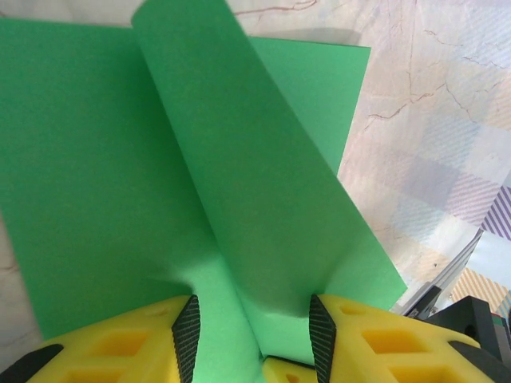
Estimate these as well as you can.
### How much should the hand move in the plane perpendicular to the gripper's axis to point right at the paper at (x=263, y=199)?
right 0.2 cm; up 3.8 cm

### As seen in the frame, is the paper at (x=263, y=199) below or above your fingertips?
above

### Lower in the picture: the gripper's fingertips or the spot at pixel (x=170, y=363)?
the spot at pixel (x=170, y=363)

